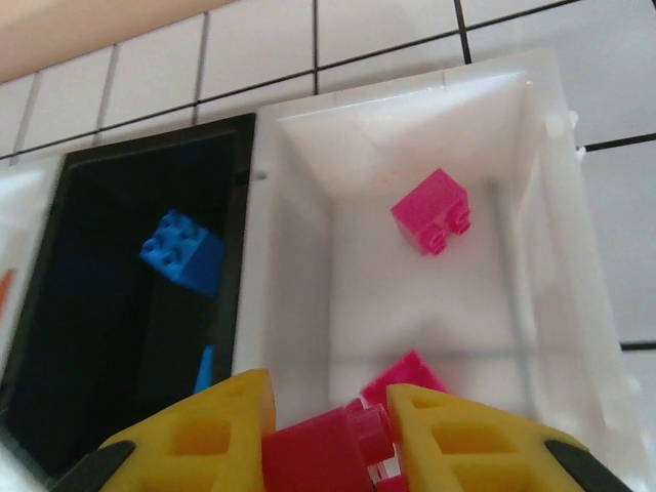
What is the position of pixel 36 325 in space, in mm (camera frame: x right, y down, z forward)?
(-138, 35, 189)

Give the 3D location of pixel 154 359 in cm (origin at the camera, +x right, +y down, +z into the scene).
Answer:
(-10.6, 6.7, 24.7)

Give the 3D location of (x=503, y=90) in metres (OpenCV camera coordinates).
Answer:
(0.067, -0.060, 0.152)

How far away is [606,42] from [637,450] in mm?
218

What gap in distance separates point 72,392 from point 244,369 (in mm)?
119

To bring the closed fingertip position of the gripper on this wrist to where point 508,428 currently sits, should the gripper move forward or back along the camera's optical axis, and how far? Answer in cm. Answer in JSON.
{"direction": "back", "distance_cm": 2.8}

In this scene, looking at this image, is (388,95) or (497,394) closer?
(388,95)

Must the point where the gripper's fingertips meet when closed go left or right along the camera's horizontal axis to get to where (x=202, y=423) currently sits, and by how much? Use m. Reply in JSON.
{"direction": "left", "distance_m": 0.023}

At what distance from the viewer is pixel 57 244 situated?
20.2cm

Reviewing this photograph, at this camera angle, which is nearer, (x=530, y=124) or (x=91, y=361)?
(x=530, y=124)

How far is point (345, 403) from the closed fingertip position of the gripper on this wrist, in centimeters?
11.7

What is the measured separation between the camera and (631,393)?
4.22 inches

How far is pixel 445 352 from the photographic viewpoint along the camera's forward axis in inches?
7.72

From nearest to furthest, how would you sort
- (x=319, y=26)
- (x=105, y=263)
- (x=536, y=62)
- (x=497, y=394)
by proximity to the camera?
1. (x=536, y=62)
2. (x=497, y=394)
3. (x=105, y=263)
4. (x=319, y=26)

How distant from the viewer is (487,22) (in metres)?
0.252

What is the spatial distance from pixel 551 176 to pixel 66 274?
0.733 ft

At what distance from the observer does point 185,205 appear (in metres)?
0.248

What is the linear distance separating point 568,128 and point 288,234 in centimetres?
11.2

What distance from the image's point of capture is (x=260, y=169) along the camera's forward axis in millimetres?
171

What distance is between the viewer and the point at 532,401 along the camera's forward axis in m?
0.178

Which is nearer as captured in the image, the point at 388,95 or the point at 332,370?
the point at 388,95

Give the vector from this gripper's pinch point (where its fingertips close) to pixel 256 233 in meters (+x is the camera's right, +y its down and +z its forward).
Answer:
(-0.030, -0.041, 0.068)

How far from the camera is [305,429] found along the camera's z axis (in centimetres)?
6.9

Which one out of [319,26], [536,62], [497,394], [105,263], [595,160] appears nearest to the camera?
[536,62]

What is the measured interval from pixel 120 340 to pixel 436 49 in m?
0.263

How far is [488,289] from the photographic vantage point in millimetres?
199

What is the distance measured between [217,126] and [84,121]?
0.241 meters
